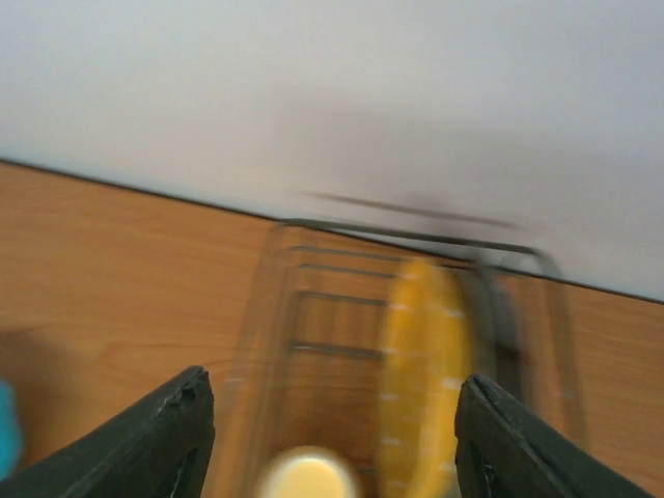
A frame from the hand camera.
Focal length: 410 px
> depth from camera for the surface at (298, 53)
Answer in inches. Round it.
~12in
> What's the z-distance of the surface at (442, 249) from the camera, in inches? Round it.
~19in
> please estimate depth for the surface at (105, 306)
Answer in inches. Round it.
~18in
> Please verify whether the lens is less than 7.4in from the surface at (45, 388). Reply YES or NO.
NO
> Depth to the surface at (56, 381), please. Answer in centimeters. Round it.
~41cm
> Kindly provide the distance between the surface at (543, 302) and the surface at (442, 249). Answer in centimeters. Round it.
~13cm
